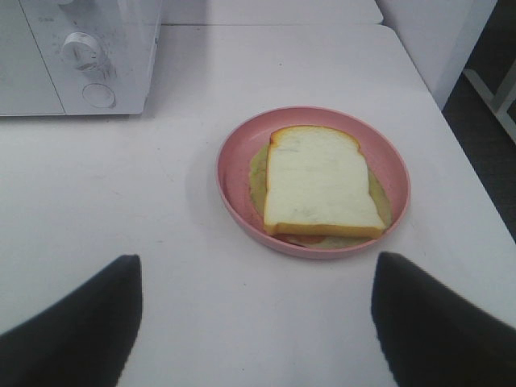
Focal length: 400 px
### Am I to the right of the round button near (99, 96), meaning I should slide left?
yes

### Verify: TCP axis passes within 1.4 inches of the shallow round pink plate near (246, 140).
no

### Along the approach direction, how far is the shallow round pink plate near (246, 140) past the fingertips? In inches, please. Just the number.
14.5

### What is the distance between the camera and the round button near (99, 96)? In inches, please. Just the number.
18.9

